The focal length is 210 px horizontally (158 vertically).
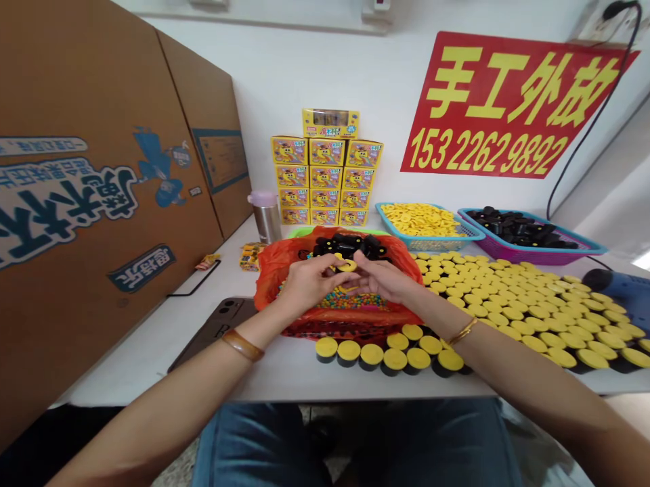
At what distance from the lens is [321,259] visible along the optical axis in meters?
0.289

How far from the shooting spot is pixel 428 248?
622mm

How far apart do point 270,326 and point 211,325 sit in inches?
6.83

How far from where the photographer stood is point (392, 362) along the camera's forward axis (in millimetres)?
284

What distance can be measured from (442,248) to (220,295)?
0.611 metres

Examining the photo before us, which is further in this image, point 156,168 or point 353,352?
point 156,168

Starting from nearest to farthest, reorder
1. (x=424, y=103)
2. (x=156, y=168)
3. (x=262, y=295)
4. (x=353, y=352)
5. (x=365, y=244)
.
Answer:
(x=353, y=352)
(x=262, y=295)
(x=156, y=168)
(x=365, y=244)
(x=424, y=103)

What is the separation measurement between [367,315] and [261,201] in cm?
44.6

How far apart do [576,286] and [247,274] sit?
0.750 metres

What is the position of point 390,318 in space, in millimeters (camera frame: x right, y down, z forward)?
(95, 143, 301)

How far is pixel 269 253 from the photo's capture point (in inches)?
17.80

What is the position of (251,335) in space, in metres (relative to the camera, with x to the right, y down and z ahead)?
(-0.085, 0.144, 0.258)

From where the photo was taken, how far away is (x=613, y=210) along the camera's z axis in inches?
27.74

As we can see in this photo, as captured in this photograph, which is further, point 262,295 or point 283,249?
point 283,249

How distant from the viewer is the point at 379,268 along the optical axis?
1.024ft

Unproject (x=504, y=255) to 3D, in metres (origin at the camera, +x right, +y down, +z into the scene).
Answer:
(0.501, 0.044, 0.560)

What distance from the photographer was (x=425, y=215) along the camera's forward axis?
70.6 centimetres

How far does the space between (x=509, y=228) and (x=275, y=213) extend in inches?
29.16

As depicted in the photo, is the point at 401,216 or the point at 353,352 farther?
the point at 401,216

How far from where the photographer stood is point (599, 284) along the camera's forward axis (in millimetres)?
448

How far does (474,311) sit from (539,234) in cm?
50.5

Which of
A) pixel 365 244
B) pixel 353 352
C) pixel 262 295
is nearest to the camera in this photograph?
pixel 353 352

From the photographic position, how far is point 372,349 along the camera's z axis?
0.987 ft
